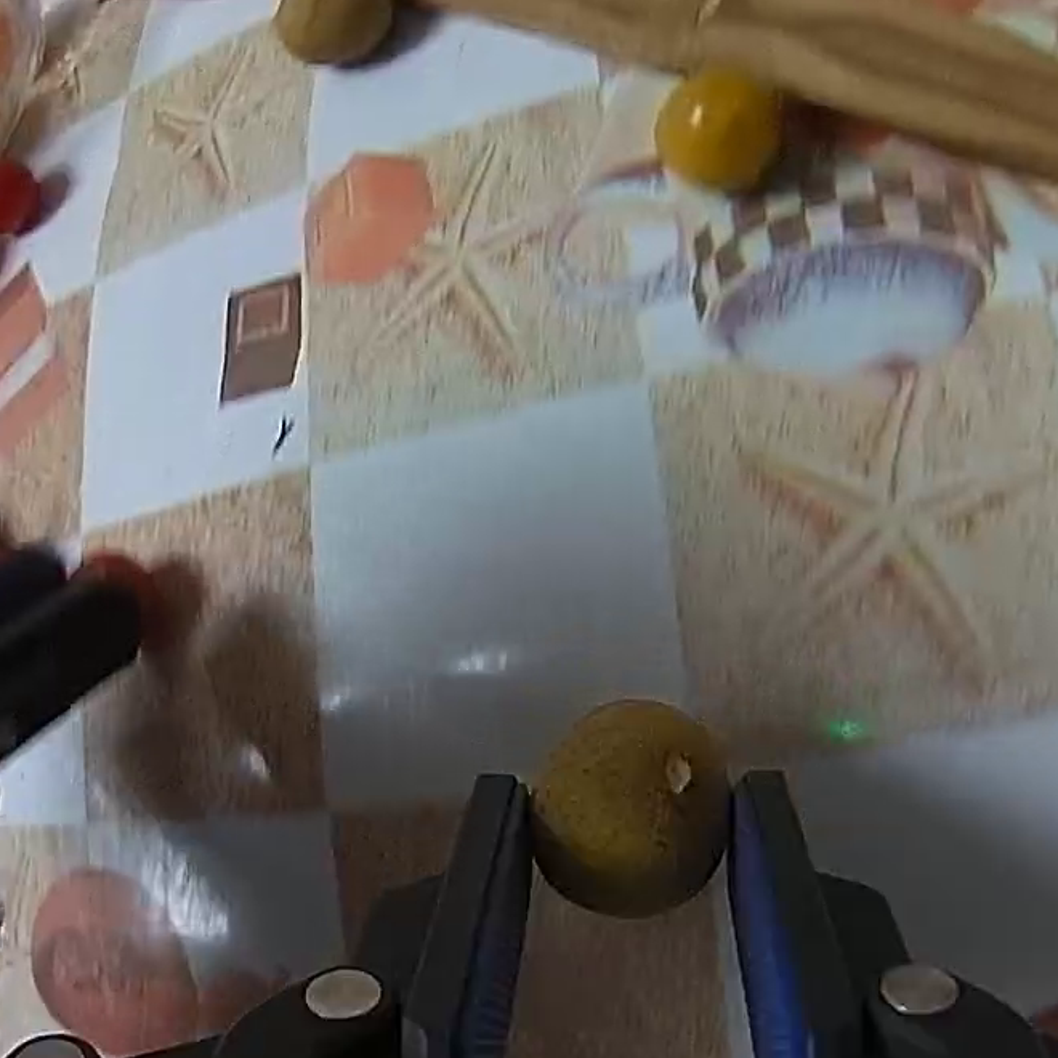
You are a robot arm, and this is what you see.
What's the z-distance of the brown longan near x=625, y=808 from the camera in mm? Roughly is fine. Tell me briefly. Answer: 110 millimetres.
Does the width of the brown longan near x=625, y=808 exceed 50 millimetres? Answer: no
